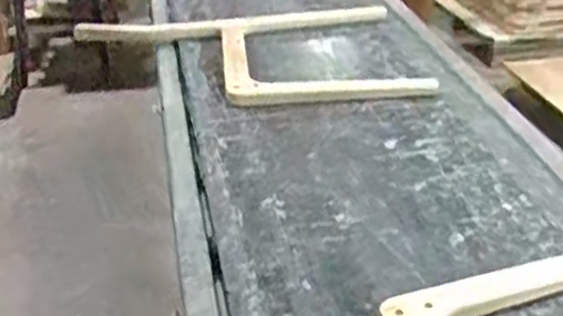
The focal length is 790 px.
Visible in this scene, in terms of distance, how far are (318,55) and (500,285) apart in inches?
38.79

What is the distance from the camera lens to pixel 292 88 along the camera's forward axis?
1696 mm

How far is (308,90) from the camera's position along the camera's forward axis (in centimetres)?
169.7

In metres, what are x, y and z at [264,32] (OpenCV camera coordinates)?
(-0.042, -0.311, 1.955)

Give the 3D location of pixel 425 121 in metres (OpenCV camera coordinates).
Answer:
(0.281, -0.072, 1.535)

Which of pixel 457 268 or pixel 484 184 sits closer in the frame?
pixel 457 268

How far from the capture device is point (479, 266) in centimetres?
110.2

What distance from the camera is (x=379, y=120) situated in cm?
154.3

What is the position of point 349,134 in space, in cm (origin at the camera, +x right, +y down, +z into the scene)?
(13.0, -4.5, 150.0)

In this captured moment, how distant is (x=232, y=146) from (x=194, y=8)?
1.082 meters

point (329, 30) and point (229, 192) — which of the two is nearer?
point (229, 192)

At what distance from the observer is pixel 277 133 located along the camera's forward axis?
1495mm

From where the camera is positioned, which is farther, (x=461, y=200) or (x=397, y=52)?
(x=397, y=52)

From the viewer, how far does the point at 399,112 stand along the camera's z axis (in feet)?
5.185

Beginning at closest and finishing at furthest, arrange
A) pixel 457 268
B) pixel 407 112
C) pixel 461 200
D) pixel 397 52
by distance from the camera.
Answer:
1. pixel 457 268
2. pixel 461 200
3. pixel 407 112
4. pixel 397 52

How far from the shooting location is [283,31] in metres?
1.984

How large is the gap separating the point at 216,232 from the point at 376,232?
24.5 cm

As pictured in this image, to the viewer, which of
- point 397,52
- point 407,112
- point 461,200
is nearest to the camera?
point 461,200

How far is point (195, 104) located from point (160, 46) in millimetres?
327

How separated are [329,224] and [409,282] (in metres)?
0.188

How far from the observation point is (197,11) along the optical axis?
2447 mm

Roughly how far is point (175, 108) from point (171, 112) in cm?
1.7

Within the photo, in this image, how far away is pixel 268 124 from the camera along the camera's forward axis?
60.34 inches
